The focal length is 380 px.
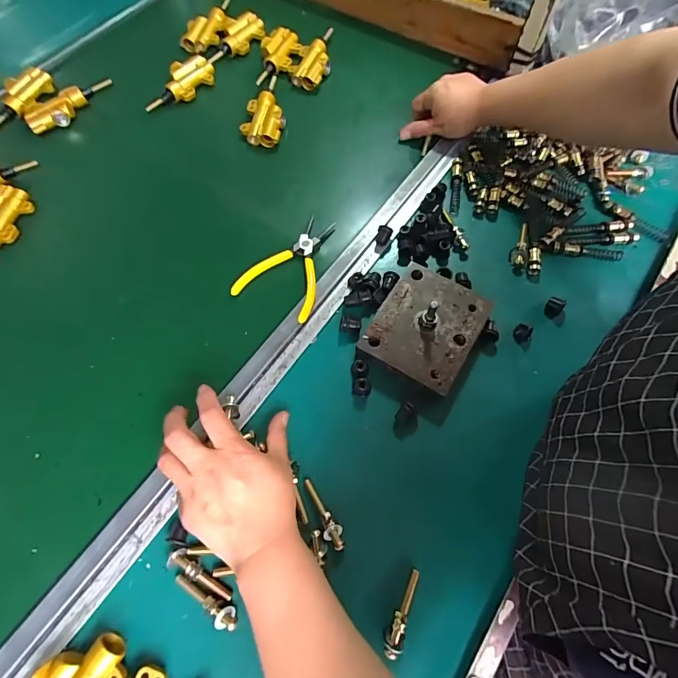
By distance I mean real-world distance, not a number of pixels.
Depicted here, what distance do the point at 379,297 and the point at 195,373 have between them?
22.3 cm

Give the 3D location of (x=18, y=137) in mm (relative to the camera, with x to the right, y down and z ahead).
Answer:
(-461, -291, 541)

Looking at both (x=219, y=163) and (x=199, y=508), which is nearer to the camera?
(x=199, y=508)

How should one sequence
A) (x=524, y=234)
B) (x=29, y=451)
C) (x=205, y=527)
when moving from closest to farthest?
(x=205, y=527), (x=29, y=451), (x=524, y=234)

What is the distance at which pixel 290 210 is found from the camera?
1.644 ft

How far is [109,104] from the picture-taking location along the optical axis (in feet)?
1.827

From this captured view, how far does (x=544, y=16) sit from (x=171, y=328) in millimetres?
586

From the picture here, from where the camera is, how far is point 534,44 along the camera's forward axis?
1.617ft

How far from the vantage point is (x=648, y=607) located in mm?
144

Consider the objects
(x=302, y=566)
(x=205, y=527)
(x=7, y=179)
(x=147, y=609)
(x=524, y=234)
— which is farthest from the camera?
(x=7, y=179)

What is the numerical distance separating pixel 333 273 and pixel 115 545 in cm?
33.7

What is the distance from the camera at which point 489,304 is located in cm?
39.4

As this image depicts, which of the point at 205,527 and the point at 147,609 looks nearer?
the point at 205,527

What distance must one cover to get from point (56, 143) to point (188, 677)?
2.183 feet

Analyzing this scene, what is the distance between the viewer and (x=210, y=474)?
291 mm

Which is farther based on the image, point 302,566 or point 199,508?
point 199,508

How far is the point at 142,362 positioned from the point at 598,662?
16.72 inches

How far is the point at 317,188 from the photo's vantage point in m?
0.513

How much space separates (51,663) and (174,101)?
0.667m

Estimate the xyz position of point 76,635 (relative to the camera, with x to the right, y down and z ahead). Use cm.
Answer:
(-21.4, 24.2, 30.7)

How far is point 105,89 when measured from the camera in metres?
0.569

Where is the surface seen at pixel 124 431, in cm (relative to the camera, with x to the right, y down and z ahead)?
(-21.7, 9.4, 38.0)

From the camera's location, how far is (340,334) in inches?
15.97
